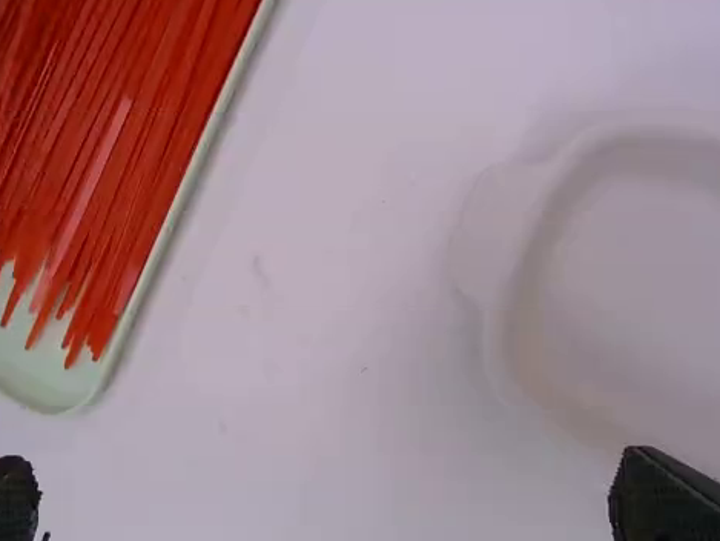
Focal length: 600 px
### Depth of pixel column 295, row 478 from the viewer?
about 30.1 centimetres

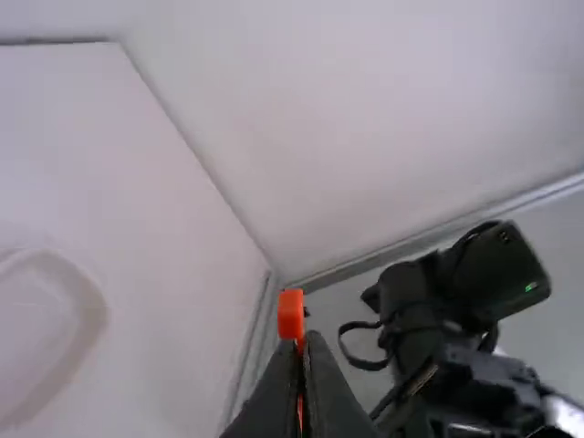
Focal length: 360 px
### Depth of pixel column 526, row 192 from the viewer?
about 86.2 centimetres

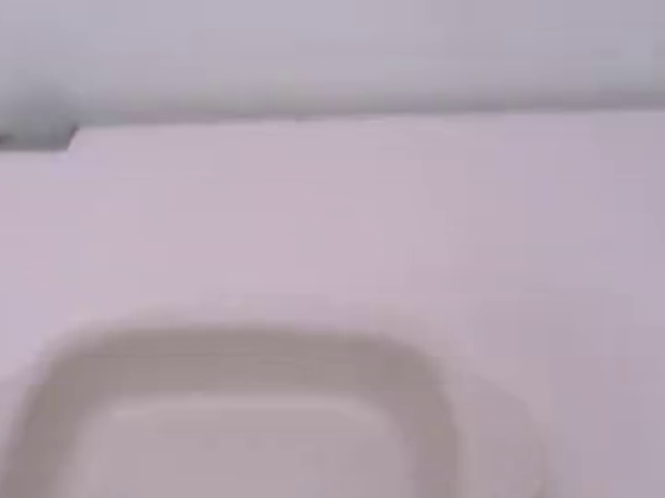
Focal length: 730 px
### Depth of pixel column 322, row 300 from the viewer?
about 40.6 centimetres

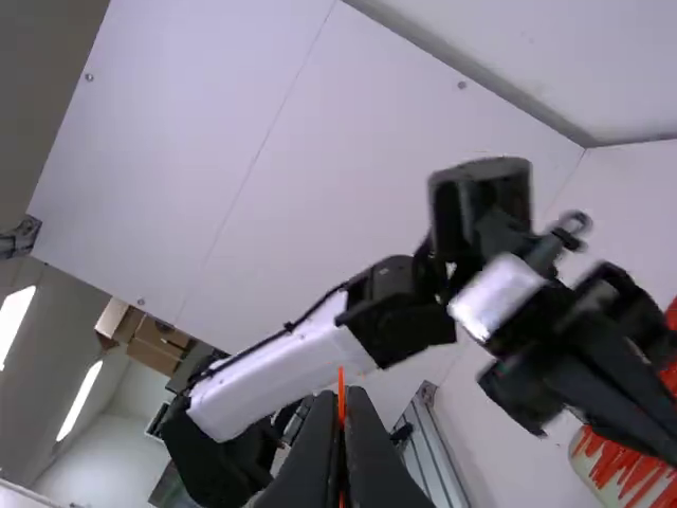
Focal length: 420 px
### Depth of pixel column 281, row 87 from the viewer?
about 84.2 centimetres

